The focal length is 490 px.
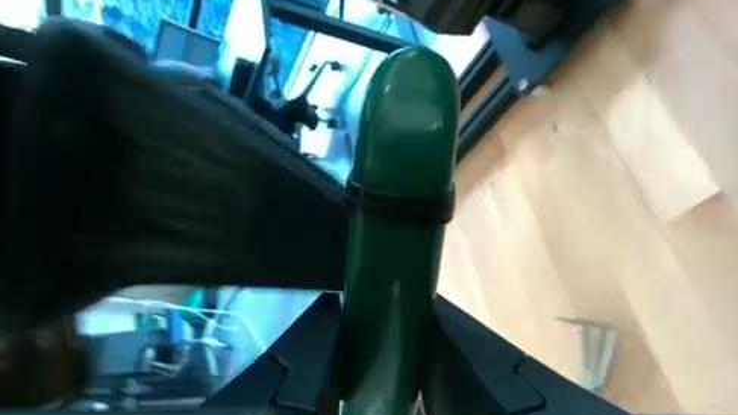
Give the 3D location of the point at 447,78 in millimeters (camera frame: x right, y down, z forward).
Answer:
(13, -22, 85)

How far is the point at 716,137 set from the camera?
1.148 feet

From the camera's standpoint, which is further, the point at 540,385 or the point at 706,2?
the point at 706,2

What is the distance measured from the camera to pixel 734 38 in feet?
1.15

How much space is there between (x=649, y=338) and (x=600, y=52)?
0.785ft

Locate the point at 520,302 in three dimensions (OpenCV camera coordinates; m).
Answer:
(0.145, 0.092, 0.480)

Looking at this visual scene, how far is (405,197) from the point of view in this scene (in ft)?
0.28

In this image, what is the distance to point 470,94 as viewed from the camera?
574mm

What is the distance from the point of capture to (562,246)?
44.7 cm

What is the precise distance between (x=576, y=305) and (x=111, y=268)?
0.41 metres

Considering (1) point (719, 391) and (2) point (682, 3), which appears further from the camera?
(2) point (682, 3)

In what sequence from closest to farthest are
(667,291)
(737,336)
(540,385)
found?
(540,385)
(737,336)
(667,291)

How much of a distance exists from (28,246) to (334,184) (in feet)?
0.22

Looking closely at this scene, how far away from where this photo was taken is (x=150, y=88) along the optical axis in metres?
0.09

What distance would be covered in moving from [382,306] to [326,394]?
3.0 cm

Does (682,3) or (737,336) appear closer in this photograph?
(737,336)

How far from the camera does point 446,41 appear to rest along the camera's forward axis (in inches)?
24.99

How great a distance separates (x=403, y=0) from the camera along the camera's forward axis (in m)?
0.38

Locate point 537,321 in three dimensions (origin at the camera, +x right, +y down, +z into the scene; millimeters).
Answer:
(153, 106, 458)

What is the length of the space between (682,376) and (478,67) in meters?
0.36

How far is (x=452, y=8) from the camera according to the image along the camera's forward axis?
1.275ft

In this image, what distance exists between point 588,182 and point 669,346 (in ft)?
0.47

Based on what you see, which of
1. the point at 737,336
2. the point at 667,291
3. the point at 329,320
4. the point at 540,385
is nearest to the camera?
the point at 540,385
